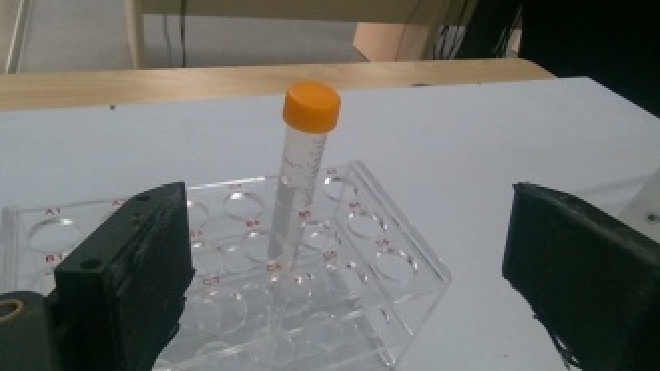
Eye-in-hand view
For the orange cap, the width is 1.9 centimetres.
